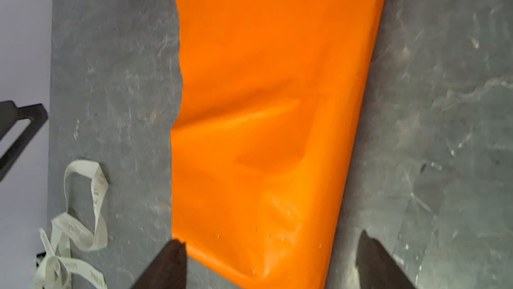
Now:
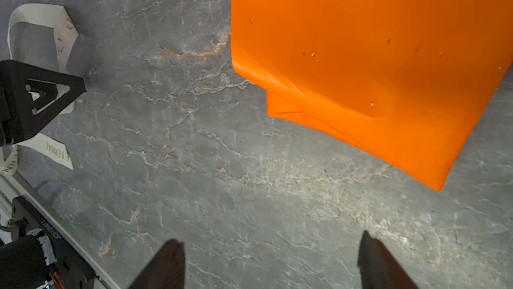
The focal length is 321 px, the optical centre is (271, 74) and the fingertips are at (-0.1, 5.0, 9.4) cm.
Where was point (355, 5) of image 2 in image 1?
[238, 203]
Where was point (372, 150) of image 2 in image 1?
out of view
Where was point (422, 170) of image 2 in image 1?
out of view
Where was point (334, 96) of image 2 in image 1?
[233, 265]
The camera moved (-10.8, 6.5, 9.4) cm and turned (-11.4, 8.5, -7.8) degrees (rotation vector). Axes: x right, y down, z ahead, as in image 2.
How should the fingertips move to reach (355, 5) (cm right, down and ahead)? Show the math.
Match in image 1: (238, 203)
Lens distortion: small
Without the rotation = (238, 203) rotated by (11.4, -8.5, 7.8) degrees = (179, 128)
Disparity in x = 179 - 355 = -176 px
Pixels from centre = 179 - 271 = -92 px
Depth = (focal length * move right - pixels from centre * move ahead) / disparity = (321 * (-10.8) - (-92) * 9.4) / (-176) = (-3466.8 - (-864.8)) / (-176) = -2602 / (-176) = 14.8 cm
Right of the camera ≈ 3.9 cm
Down from the camera ≈ -3.0 cm
From the fingertips = (right, down, depth) - fingertips = (3.9, -3.0, 14.8) - (-0.1, 5.0, 9.4) = (4.0, -8.0, 5.4) cm
Would the fingertips close on that exact spot? no
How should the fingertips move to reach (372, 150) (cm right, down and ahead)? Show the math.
Match in image 1: out of view, so can't triangulate
Depth ≈ 16.0 cm
Right of the camera ≈ 5.0 cm
Down from the camera ≈ 3.6 cm
From the fingertips = (right, down, depth) - fingertips = (5.0, 3.6, 16.0) - (-0.1, 5.0, 9.4) = (5.1, -1.4, 6.6) cm
Would the fingertips close on that exact spot? no
